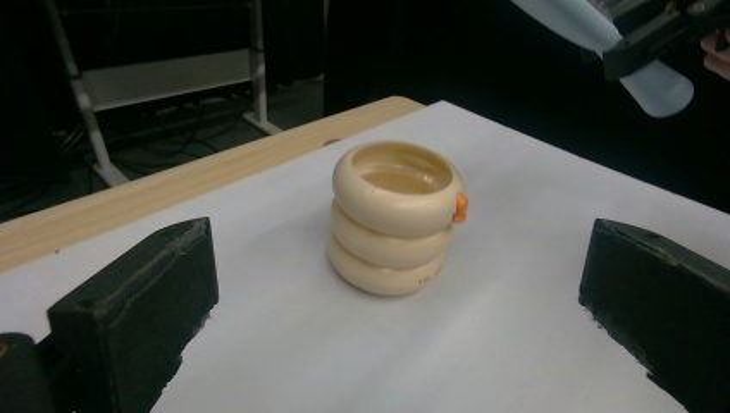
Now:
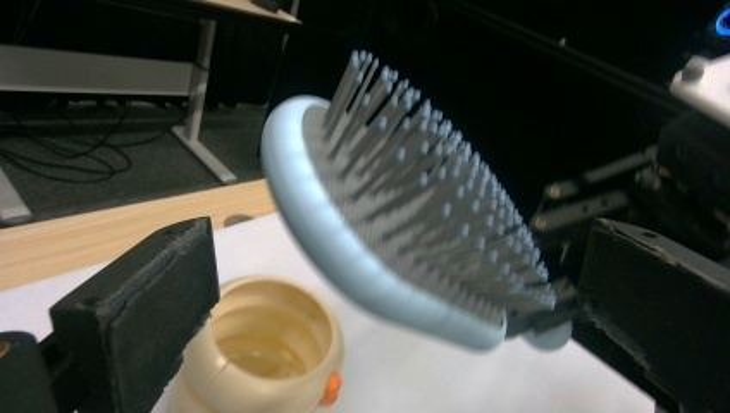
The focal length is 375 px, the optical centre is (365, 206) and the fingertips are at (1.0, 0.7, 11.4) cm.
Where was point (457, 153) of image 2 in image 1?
out of view
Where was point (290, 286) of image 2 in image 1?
[404, 145]
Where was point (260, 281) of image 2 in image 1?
[379, 144]
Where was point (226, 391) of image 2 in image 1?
[379, 210]
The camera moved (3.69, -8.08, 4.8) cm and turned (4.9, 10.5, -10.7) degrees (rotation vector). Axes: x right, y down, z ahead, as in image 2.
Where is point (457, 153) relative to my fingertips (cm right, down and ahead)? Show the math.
Match in image 1: out of view, so can't triangulate
Estimated depth ~ 11.4 cm
Right of the camera = (x - centre x) * depth / focal length = (457 - 365) * 11.4 / 375 = 2.8 cm
Down from the camera = (y - centre y) * depth / focal length = (153 - 206) * 11.4 / 375 = -1.6 cm
From the fingertips = (right, down, depth) - fingertips = (2.8, -1.6, 11.4) - (1.0, 0.7, 11.4) = (1.8, -2.3, 0.0) cm
Between the fingers? no
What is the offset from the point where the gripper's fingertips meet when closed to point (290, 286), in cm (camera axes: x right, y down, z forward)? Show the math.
Match in image 1: (404, 145)
Lens distortion: small
With the camera's turn undone = (404, 145) rotated by (-4.9, -10.5, 10.7) degrees = (343, 179)
Shift in y = 179 - 286 = -107 px
Pixels from centre = 179 - 206 = -27 px
Depth = (focal length * move down - pixels from centre * move ahead) / shift = (375 * (-8.08) - (-27) * 4.8) / (-107) = (-3030 - (-129.6)) / (-107) = -2900.4 / (-107) = 27.1 cm
Right of the camera = (x - centre x) * depth / focal length = (290 - 365) * 27.1 / 375 = -5.4 cm
Down from the camera = (y - centre y) * depth / focal length = (286 - 206) * 27.1 / 375 = 5.8 cm
From the fingertips = (right, down, depth) - fingertips = (-5.4, 5.8, 27.1) - (1.0, 0.7, 11.4) = (-6.4, 5.1, 15.7) cm
Between the fingers? no
